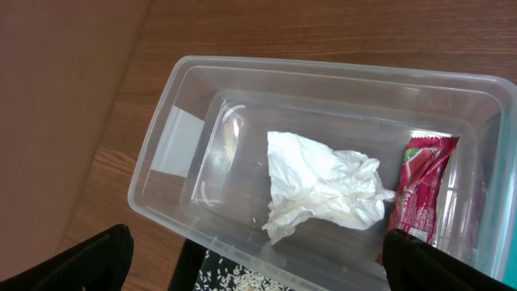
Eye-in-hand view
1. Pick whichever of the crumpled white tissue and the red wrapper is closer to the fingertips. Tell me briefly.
Should be the crumpled white tissue.
